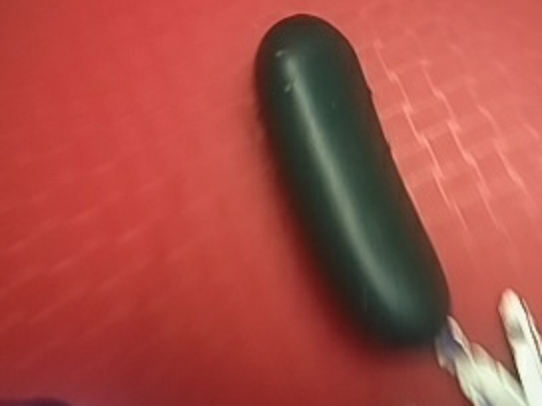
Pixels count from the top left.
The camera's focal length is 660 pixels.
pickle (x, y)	(347, 182)
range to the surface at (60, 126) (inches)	6.1
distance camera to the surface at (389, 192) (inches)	5.4
